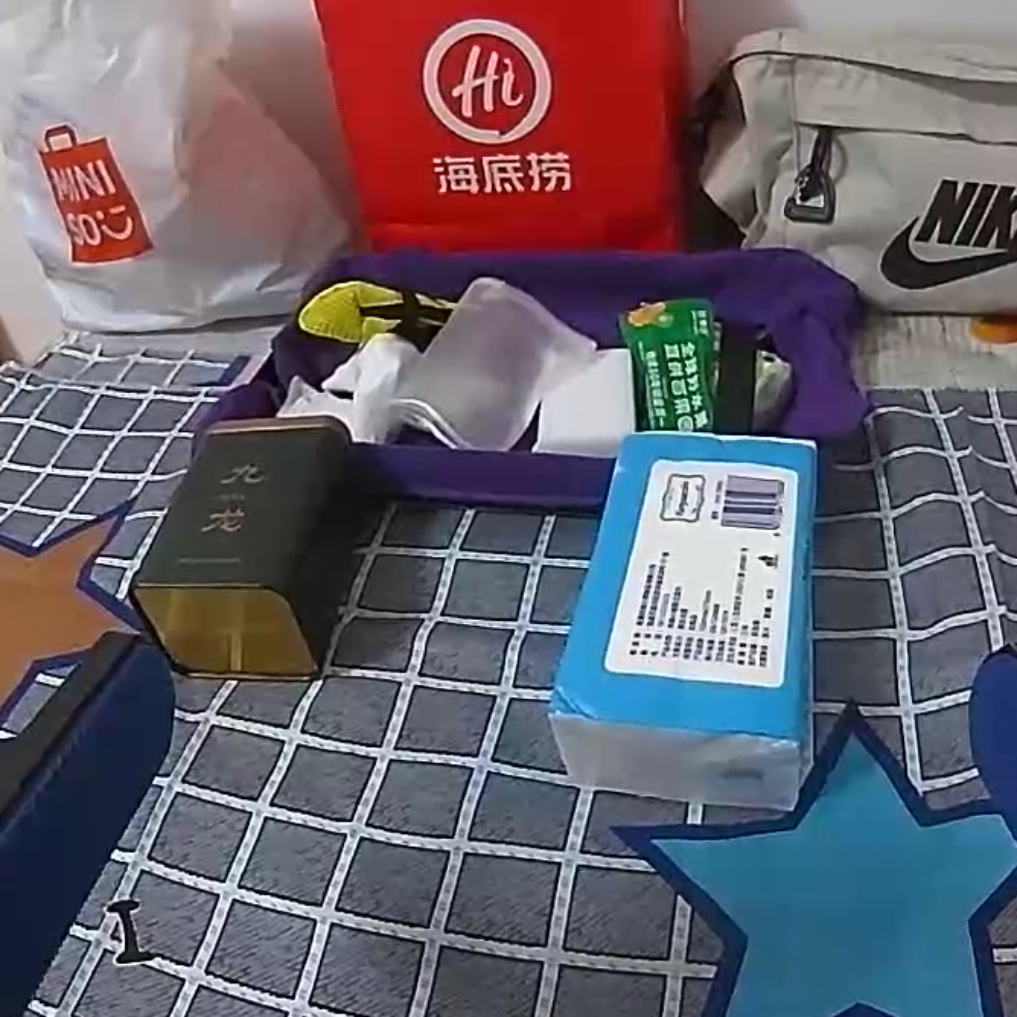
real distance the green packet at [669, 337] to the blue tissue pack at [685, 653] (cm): 23.4
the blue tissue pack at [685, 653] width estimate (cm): 8.9
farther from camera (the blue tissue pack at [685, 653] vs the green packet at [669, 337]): green packet
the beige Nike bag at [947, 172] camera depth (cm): 54.4
